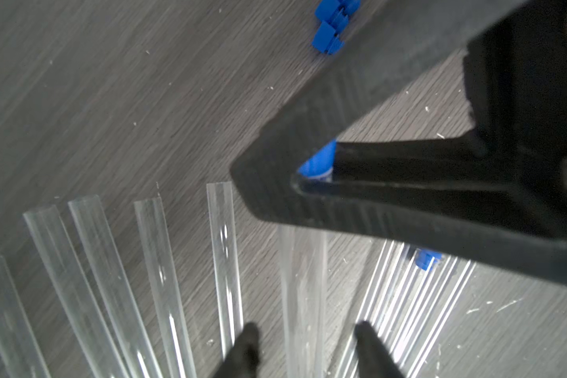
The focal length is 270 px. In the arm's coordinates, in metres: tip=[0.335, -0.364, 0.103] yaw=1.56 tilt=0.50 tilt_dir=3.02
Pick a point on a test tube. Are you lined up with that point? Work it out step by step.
Test tube: pixel (87, 211)
Going straight down, the gripper lands at: (290, 273)
Error right in the picture ≈ -0.132 m
Error up in the picture ≈ 0.040 m
Picture right, in the arm's axes = (cos(yaw), sin(yaw)) = (cos(1.56), sin(1.56)) = (0.011, 1.000)
Picture up, in the arm's axes = (-sin(yaw), cos(yaw)) = (-1.000, 0.011)
Move = error right × picture right + error up × picture up = -0.132 × (0.011, 1.000) + 0.040 × (-1.000, 0.011) = (-0.041, -0.132) m
New position = tip + move = (0.335, -0.364) + (-0.041, -0.132) = (0.294, -0.496) m
Distance to move = √((-0.041)² + (-0.132)²) = 0.138 m
Lined up (within 0.02 m)? 0.138 ≥ 0.02, so no
